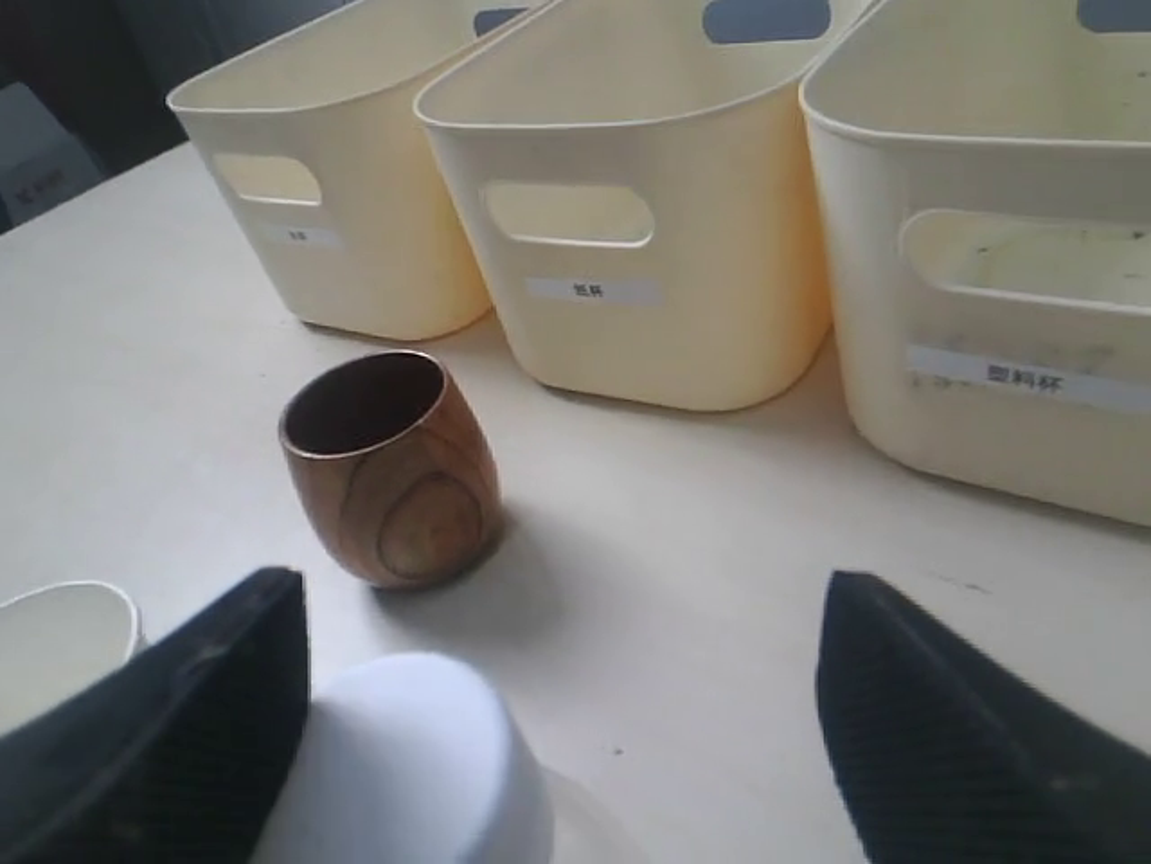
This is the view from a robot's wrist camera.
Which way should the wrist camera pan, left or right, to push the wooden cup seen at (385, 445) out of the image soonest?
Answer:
right
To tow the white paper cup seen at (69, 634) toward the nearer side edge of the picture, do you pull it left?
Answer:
yes
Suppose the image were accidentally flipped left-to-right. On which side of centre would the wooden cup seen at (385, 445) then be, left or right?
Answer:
right
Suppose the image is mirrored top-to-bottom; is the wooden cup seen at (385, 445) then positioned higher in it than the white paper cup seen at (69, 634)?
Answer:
no
